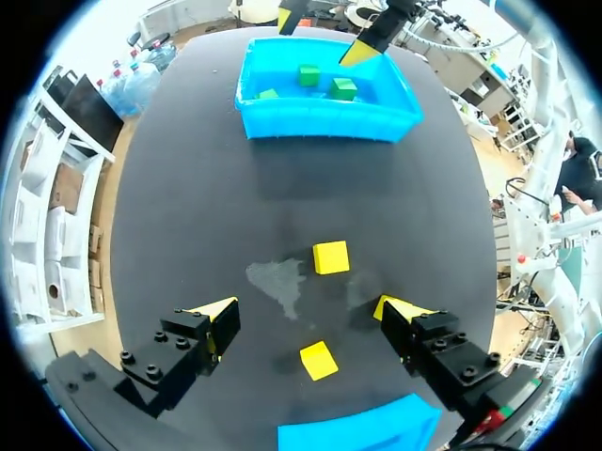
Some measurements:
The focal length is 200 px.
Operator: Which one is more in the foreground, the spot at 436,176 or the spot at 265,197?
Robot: the spot at 265,197
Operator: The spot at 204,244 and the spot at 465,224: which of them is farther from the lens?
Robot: the spot at 465,224
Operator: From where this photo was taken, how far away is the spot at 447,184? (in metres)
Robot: 0.273 m
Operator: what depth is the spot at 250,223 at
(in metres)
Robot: 0.216 m
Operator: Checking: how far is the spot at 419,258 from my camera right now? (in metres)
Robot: 0.240 m
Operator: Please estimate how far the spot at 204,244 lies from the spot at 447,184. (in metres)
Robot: 0.373 m
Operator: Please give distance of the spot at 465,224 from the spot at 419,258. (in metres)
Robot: 0.132 m
